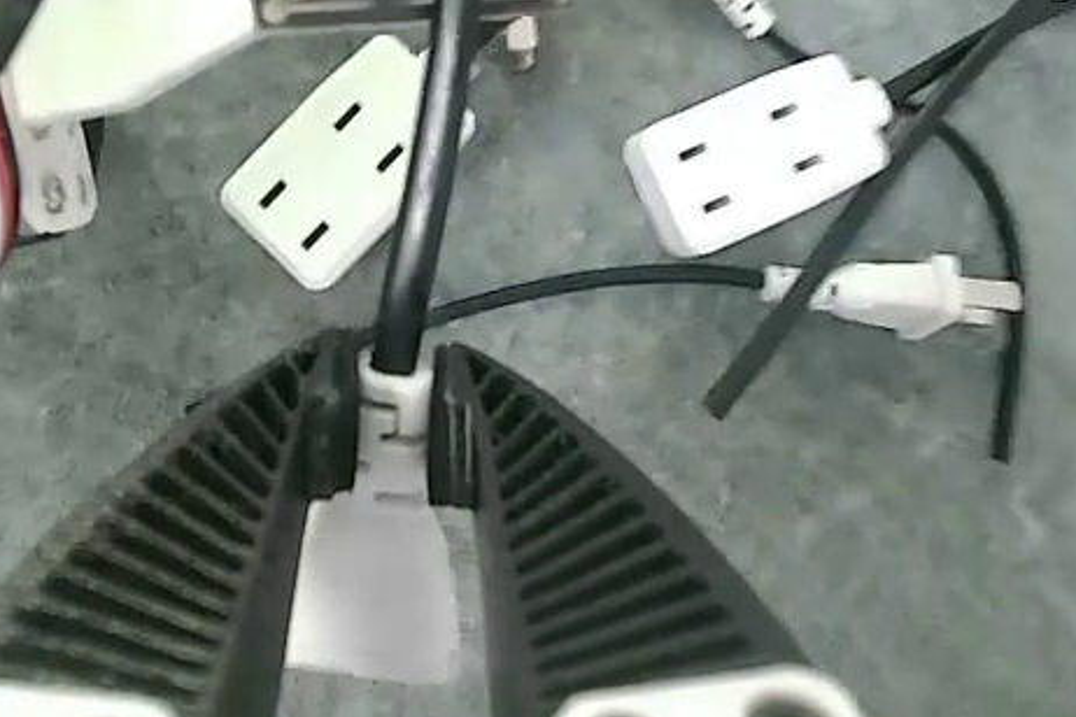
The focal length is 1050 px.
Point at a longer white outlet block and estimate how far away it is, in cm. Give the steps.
Pixel: (765, 159)
Endpoints: (643, 206), (888, 98)
Size in the image = sqrt((888 - 643)^2 + (206 - 98)^2) = 268 px
Actual size: about 5.6 cm
Distance from the camera = focal length * actual size / size in the image = 1050 * 5.6 / 268 = 21.9 cm
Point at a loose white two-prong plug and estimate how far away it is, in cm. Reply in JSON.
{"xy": [890, 294], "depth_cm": 22.3}
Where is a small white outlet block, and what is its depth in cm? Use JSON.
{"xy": [343, 164], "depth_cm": 21.1}
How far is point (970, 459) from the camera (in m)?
0.236
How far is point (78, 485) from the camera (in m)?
0.221
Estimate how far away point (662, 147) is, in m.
0.221
